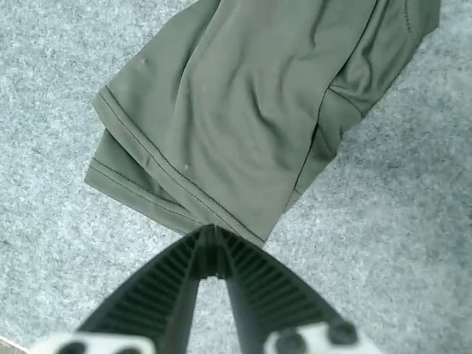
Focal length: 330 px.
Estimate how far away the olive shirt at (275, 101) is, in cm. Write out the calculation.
Real span ≈ 14.4 cm
Edges: (171, 19), (336, 149)
Span in pixels = √((336 − 171)² + (149 − 19)²) = 210 px
Depth = focal length × real span / span in pixels = 330 × 14.4 / 210 = 22.6 cm
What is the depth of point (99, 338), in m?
0.075
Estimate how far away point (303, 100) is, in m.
0.216
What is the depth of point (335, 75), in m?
0.207
